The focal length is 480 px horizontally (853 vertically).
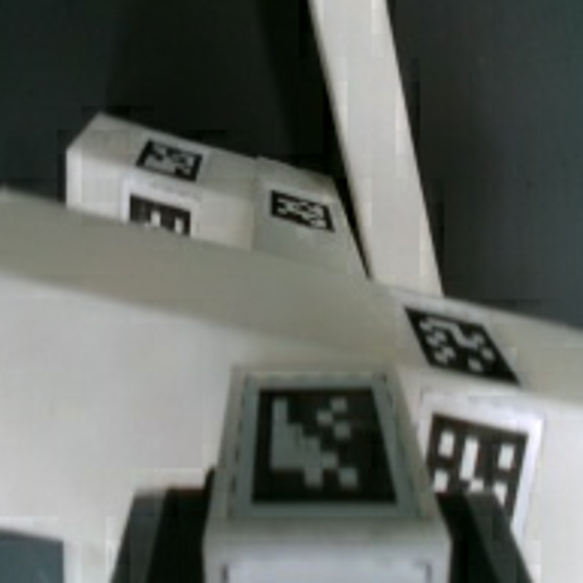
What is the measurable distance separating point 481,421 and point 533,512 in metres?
0.017

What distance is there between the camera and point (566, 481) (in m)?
0.099

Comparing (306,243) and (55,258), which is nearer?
(55,258)

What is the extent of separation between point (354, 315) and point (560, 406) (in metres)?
0.041

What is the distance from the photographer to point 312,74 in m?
0.176

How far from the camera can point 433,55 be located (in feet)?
0.581

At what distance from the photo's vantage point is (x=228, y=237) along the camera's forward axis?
0.502 feet

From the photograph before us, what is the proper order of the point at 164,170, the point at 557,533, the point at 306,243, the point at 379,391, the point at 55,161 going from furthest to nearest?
the point at 55,161, the point at 164,170, the point at 306,243, the point at 557,533, the point at 379,391

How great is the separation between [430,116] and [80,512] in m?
0.142

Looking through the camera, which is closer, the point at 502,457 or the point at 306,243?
the point at 502,457

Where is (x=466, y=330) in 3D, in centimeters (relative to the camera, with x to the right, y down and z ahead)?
(3.9, 0.5, 10.9)

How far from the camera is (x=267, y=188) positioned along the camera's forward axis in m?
0.159

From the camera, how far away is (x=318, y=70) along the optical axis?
17.6cm

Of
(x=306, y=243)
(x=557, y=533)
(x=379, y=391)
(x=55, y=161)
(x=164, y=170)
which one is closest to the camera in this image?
(x=379, y=391)

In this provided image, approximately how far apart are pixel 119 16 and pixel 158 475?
0.373ft

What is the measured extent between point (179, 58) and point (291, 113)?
0.140 ft

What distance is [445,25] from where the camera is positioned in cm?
17.5

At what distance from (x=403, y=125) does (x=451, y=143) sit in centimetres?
4.0

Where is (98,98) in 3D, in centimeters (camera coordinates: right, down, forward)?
(-7.2, -4.0, 17.5)

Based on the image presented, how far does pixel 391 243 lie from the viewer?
0.521 feet

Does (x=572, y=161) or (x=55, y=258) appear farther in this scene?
(x=572, y=161)

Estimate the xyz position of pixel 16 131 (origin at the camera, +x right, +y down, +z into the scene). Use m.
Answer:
(-0.103, -0.034, 0.176)

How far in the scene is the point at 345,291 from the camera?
0.110 meters
